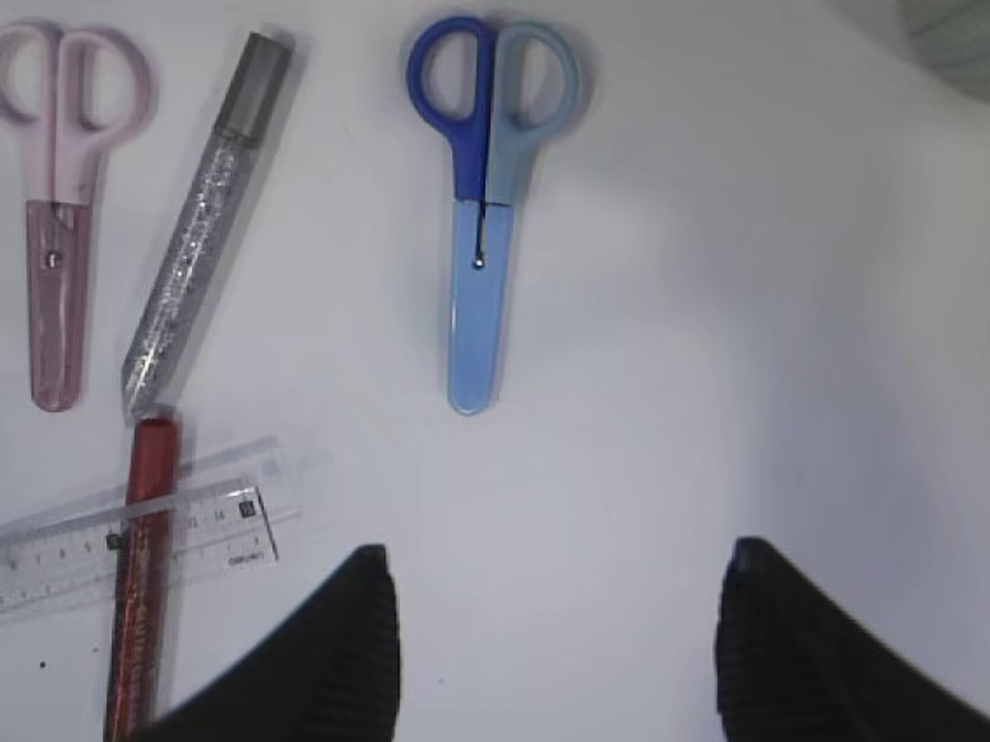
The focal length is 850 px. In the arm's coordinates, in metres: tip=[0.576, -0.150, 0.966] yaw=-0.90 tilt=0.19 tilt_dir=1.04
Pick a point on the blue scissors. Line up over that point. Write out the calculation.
Blue scissors: pixel (493, 144)
Going straight down, the gripper lands at: (577, 341)
Error right in the picture ≈ -0.027 m
Error up in the picture ≈ 0.062 m
Picture right, in the arm's axes = (cos(yaw), sin(yaw)) = (cos(-0.90), sin(-0.90)) = (0.622, -0.783)
Picture up, in the arm's axes = (-sin(yaw), cos(yaw)) = (0.783, 0.622)
Move = error right * picture right + error up * picture up = -0.027 * (0.622, -0.783) + 0.062 * (0.783, 0.622) = (0.032, 0.060) m
New position = tip + move = (0.576, -0.150) + (0.032, 0.060) = (0.608, -0.090) m
Length of the move = sqrt(0.032^2 + 0.060^2) = 0.068 m
Lined up already (within 0.02 m)? 0.068 >= 0.02, so no
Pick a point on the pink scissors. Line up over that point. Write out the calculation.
Pink scissors: pixel (61, 144)
Going straight down, the gripper lands at: (577, 341)
Error right in the picture ≈ -0.167 m
Error up in the picture ≈ 0.062 m
Picture right, in the arm's axes = (cos(yaw), sin(yaw)) = (cos(-0.90), sin(-0.90)) = (0.622, -0.783)
Picture up, in the arm's axes = (-sin(yaw), cos(yaw)) = (0.783, 0.622)
Move = error right * picture right + error up * picture up = -0.167 * (0.622, -0.783) + 0.062 * (0.783, 0.622) = (-0.055, 0.169) m
New position = tip + move = (0.576, -0.150) + (-0.055, 0.169) = (0.521, 0.019) m
Length of the move = sqrt((-0.055)^2 + 0.169^2) = 0.178 m
Lined up already (within 0.02 m)? 0.178 >= 0.02, so no
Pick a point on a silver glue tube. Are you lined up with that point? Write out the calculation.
Silver glue tube: pixel (226, 166)
Going straight down, the gripper lands at: (577, 341)
Error right in the picture ≈ -0.110 m
Error up in the picture ≈ 0.055 m
Picture right, in the arm's axes = (cos(yaw), sin(yaw)) = (cos(-0.90), sin(-0.90)) = (0.622, -0.783)
Picture up, in the arm's axes = (-sin(yaw), cos(yaw)) = (0.783, 0.622)
Move = error right * picture right + error up * picture up = -0.110 * (0.622, -0.783) + 0.055 * (0.783, 0.622) = (-0.025, 0.120) m
New position = tip + move = (0.576, -0.150) + (-0.025, 0.120) = (0.551, -0.030) m
Length of the move = sqrt((-0.025)^2 + 0.120^2) = 0.123 m
Lined up (within 0.02 m)? 0.123 >= 0.02, so no
